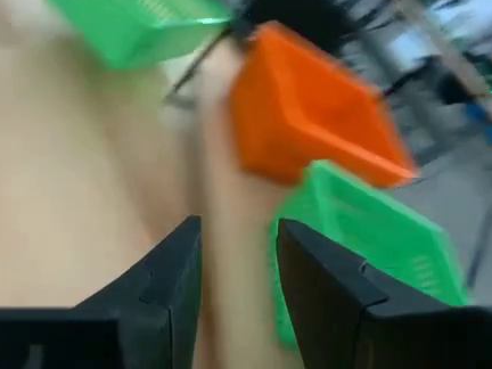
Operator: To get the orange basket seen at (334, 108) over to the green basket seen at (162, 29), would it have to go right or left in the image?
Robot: left
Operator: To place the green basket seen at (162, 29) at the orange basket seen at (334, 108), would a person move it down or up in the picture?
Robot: down
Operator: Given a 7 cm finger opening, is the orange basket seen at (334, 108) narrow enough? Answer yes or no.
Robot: no
